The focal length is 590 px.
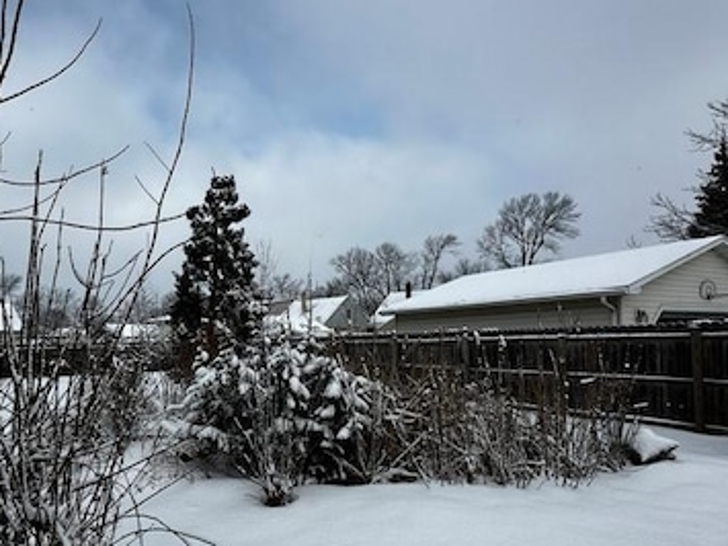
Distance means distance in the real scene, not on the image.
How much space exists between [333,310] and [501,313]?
28.3m

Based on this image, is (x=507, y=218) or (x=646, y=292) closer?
(x=646, y=292)

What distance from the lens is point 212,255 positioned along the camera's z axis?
18.2m

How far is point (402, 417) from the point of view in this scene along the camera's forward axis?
15.2ft

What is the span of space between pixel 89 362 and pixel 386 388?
3.12 m

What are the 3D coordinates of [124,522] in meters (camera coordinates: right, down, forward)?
(-1.47, 1.53, 3.30)

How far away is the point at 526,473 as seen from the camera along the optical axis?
4.41 metres

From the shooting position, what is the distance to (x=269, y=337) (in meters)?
4.74

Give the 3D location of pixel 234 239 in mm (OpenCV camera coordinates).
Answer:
(-4529, -1102, 19977)

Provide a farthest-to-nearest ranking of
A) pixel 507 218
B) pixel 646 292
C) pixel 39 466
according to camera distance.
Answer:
pixel 507 218, pixel 646 292, pixel 39 466

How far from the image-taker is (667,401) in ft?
29.7

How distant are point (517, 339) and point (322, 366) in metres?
6.51

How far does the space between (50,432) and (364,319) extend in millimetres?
45688

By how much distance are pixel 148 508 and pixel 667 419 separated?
784 centimetres

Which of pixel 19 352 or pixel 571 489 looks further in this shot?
pixel 571 489

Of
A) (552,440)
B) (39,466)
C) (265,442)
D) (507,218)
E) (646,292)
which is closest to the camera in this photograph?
(39,466)

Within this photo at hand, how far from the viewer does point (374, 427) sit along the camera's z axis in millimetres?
4417

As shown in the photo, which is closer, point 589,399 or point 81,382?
point 81,382

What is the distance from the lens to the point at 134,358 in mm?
2845

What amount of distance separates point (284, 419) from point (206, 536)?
112 cm

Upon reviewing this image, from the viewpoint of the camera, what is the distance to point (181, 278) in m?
21.1

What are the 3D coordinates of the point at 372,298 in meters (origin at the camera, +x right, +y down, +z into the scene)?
(0.47, 2.60, 54.80)

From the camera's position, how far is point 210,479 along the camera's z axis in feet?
14.6
